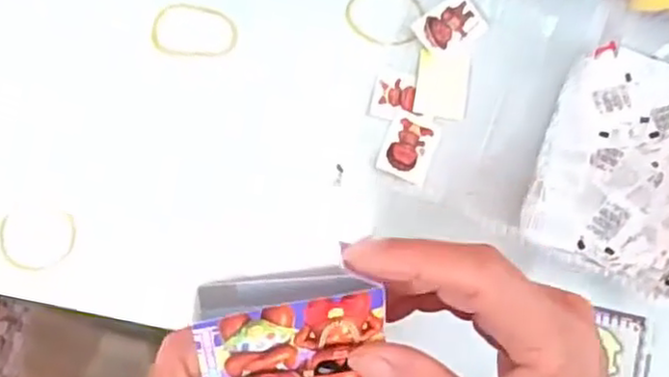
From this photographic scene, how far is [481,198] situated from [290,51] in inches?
5.75

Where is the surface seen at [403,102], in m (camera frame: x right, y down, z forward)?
(0.042, -0.052, 0.423)

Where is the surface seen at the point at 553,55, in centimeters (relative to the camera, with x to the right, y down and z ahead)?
(13.5, -8.2, 43.5)

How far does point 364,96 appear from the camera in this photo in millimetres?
418

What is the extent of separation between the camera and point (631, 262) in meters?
0.411

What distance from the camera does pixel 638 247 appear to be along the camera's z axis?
411mm

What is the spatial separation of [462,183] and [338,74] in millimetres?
100

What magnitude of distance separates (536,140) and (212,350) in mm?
274

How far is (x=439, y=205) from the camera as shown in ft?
1.369

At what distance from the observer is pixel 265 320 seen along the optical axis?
0.226 metres

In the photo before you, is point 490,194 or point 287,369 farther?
point 490,194

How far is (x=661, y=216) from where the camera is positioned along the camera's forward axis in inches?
16.13

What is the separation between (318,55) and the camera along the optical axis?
0.420 m

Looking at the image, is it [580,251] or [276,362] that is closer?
[276,362]

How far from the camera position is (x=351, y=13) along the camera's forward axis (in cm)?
42.6

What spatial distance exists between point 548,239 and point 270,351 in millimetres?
240

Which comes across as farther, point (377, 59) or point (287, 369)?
point (377, 59)

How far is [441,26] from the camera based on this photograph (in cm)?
43.0

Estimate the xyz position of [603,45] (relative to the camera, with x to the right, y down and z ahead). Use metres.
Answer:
(0.168, -0.089, 0.444)

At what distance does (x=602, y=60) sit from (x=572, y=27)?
0.030m

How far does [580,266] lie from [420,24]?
0.175 m
